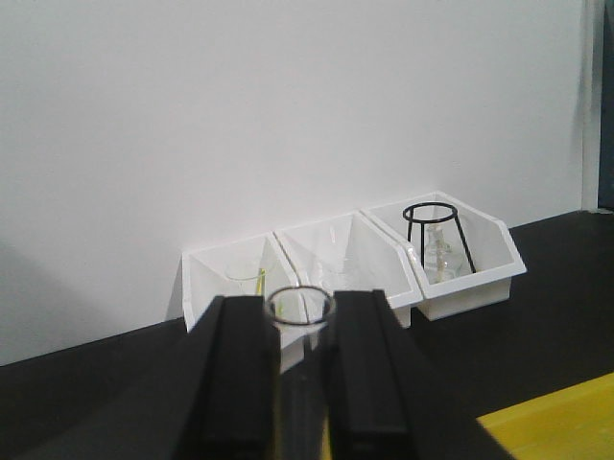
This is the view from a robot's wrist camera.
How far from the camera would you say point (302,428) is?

approx. 10.2 centimetres

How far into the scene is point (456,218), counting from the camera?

approx. 73.3 centimetres

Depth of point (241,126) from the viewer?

approx. 74.3 centimetres

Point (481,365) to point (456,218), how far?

approx. 23.2 centimetres

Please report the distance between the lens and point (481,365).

approx. 58.5 centimetres

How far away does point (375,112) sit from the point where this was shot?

approx. 79.2 centimetres

